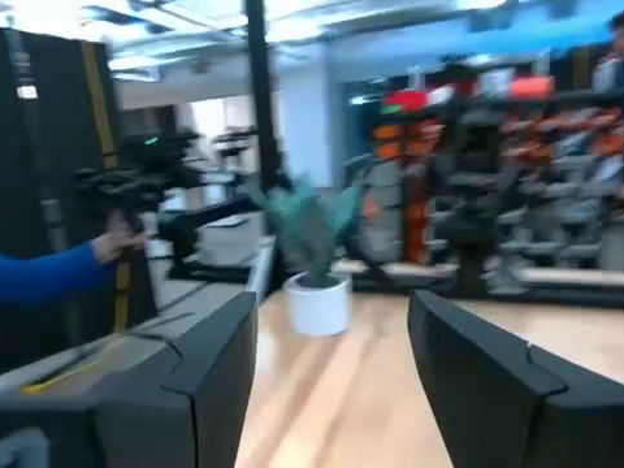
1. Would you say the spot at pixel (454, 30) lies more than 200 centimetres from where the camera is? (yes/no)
yes
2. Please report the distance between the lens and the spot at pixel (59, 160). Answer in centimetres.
216.3 centimetres
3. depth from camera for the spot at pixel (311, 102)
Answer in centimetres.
502.5 centimetres
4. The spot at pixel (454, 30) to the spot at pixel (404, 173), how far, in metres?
2.654 metres
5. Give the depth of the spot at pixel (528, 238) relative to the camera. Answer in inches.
88.7 inches
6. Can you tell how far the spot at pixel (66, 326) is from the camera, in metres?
2.309 metres
